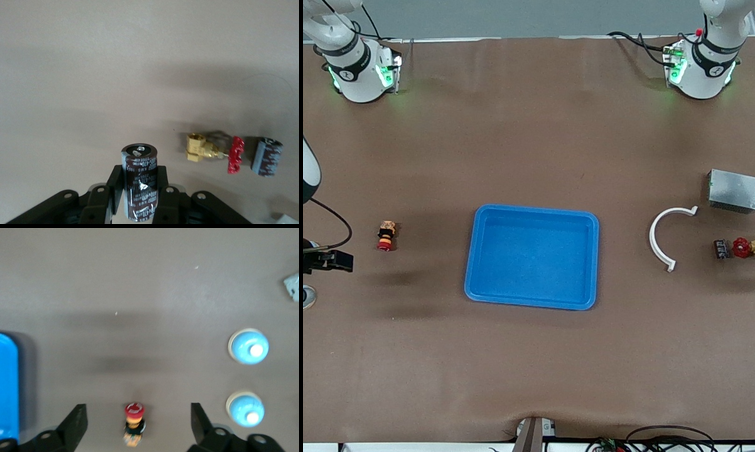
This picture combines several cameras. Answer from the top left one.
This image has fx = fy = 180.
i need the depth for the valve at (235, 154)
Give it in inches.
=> It's roughly 8.8 in from the lens.
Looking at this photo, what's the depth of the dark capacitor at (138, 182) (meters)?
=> I'd say 0.145 m.
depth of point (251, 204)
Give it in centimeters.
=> The depth is 28.9 cm.
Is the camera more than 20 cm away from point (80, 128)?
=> Yes
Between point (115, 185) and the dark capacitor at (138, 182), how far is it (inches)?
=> Around 0.9 in.
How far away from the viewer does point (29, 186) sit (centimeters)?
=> Its depth is about 35.4 cm.
